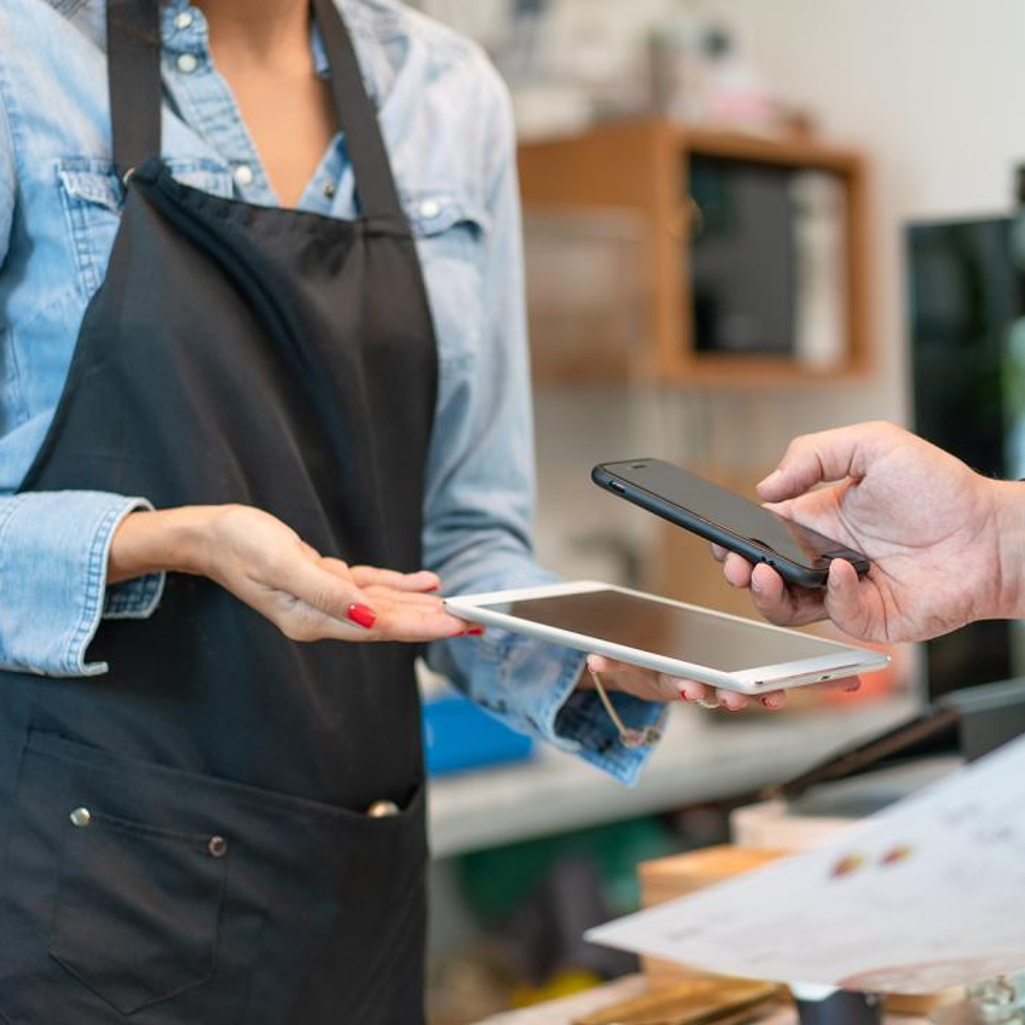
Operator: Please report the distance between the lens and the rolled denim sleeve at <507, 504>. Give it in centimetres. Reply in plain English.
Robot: The camera is separated from the rolled denim sleeve at <507, 504> by 174 centimetres.
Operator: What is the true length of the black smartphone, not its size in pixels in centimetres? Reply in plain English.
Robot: Judging from the image, the black smartphone is about 15 centimetres long.
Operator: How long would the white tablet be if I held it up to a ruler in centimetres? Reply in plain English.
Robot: The longest visible dimension of the white tablet is 24 centimetres.
